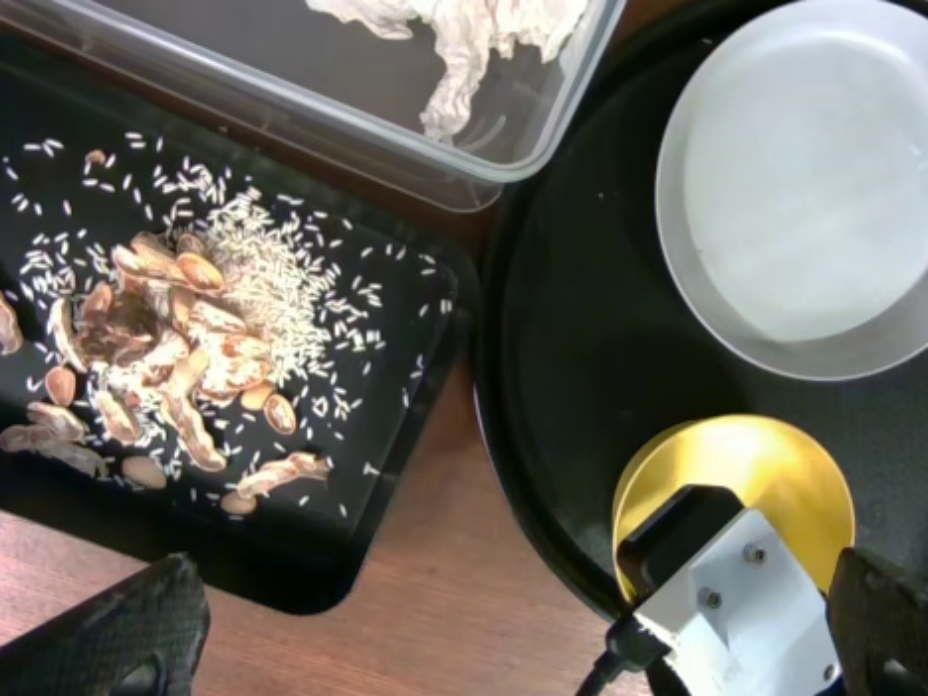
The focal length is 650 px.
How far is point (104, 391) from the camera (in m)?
0.304
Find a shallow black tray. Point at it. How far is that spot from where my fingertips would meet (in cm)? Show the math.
Where the fingertips would meet: at (518, 586), depth ≈ 9.5 cm
Shallow black tray: at (280, 556), depth ≈ 32.4 cm
Ahead = object depth − fingertip depth = 32.4 − 9.5 = 22.9 cm
Right of the fingertips ≈ -12.2 cm
Down from the fingertips ≈ 6.6 cm
Straight-line distance = √(ahead² + right² + down²) = √(22.9² + (-12.2)² + 6.6²) = 26.8 cm
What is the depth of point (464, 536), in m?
0.339
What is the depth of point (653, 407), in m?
0.342
